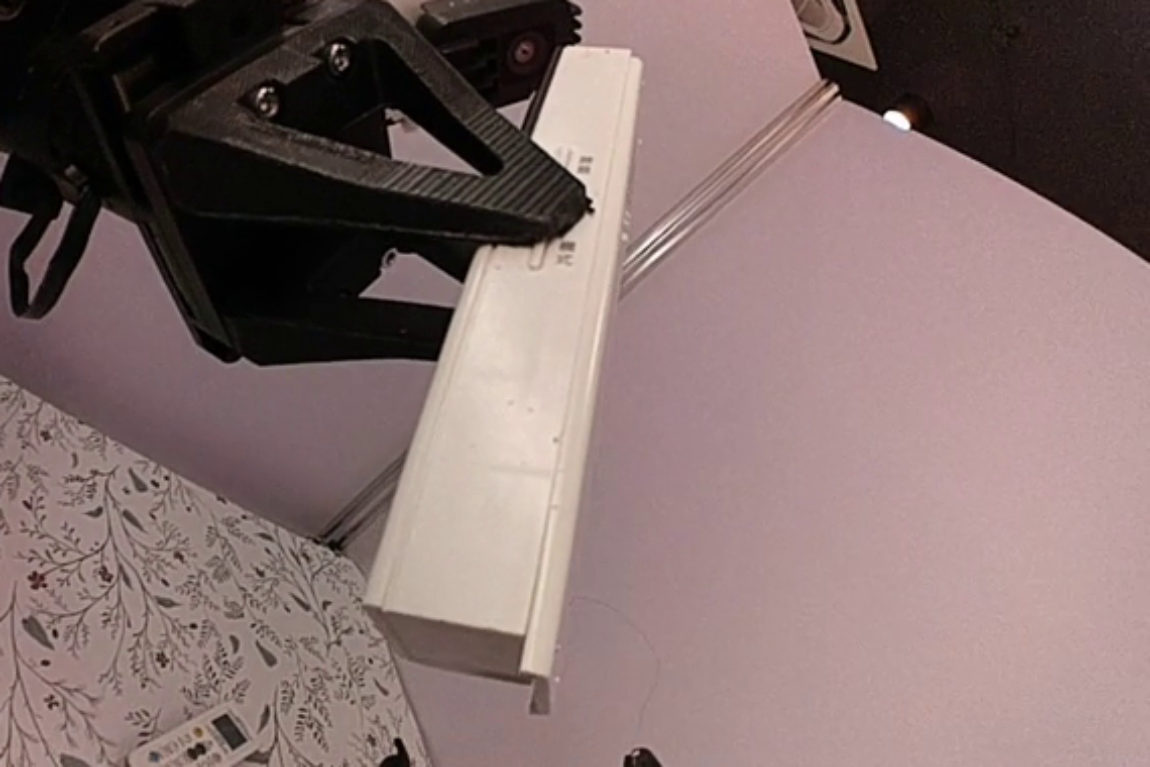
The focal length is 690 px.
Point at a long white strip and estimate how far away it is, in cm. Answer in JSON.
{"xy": [467, 594], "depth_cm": 8.2}
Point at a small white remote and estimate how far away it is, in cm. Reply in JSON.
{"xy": [184, 759], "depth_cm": 42.9}
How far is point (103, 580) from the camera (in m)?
0.518
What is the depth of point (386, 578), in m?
0.084
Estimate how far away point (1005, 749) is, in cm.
41.2
